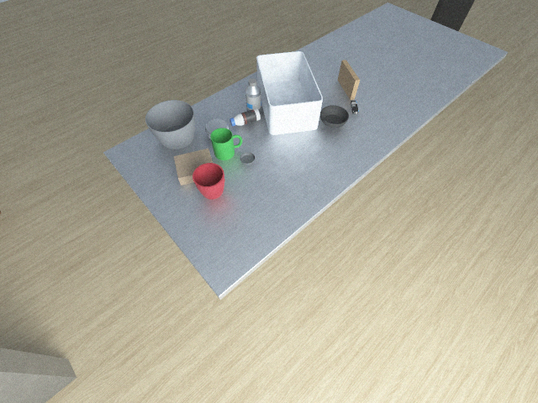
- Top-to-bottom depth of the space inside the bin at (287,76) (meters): 0.13 meters
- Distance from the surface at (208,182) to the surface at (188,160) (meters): 0.10 meters
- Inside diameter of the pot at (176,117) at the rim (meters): 0.16 meters
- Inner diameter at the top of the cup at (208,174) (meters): 0.09 meters
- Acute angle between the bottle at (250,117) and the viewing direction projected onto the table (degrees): 65°
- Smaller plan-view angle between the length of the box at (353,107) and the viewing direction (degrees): 2°
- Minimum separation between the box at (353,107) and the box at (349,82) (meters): 0.02 meters
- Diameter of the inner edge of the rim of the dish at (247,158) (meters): 0.05 meters
